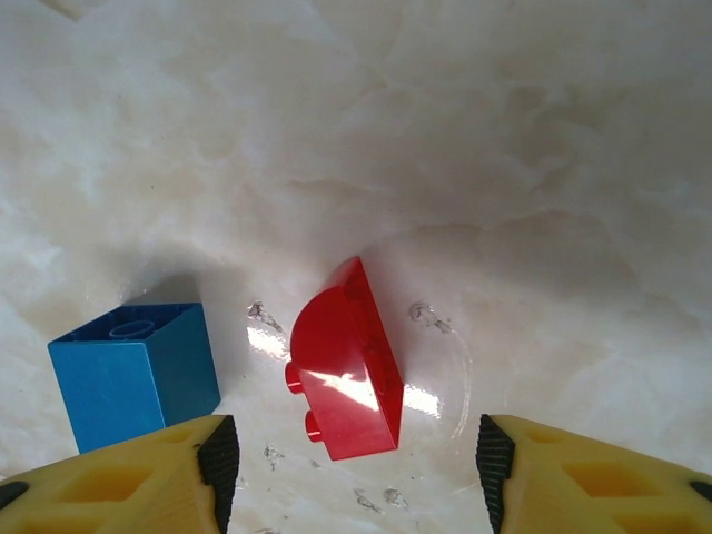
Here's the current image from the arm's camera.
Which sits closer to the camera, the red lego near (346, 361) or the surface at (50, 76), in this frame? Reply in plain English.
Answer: The red lego near (346, 361) is in front.
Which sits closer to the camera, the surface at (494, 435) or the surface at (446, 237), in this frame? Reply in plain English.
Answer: The surface at (494, 435) is in front.
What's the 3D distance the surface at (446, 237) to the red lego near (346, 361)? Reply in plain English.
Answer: Looks like 4.8 centimeters.
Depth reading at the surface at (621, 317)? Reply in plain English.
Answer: 12.8 centimeters or so.
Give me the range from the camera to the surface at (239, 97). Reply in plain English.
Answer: Depth: 12.8 centimeters.
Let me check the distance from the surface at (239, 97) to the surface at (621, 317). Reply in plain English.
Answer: The distance is about 13.0 centimeters.
